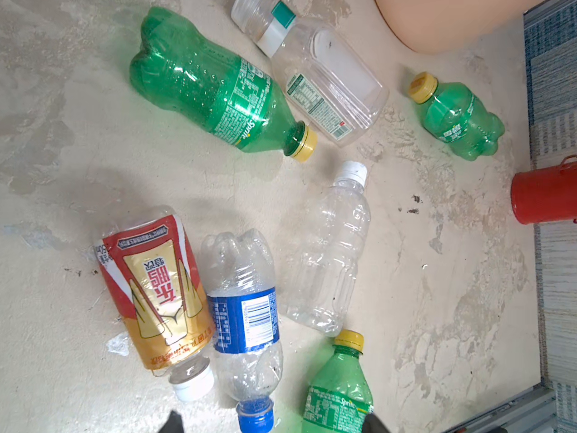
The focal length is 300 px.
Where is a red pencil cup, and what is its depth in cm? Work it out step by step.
Location: (557, 193)
Edge pixels: (556, 166), (562, 220)
Span in the image = √((562 - 556)² + (220 - 166)²) = 54 px
Actual span ≈ 8.4 cm
Depth = focal length × actual span / span in the image = 300 × 8.4 / 54 = 46.7 cm
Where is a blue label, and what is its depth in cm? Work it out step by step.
Location: (245, 316)
Edge pixels: (241, 295), (248, 351)
Span in the image = √((248 - 241)² + (351 - 295)²) = 56 px
Actual span ≈ 4.0 cm
Depth = focal length × actual span / span in the image = 300 × 4.0 / 56 = 21.4 cm
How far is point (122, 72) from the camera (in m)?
0.246
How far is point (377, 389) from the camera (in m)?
0.371
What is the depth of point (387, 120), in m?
0.399
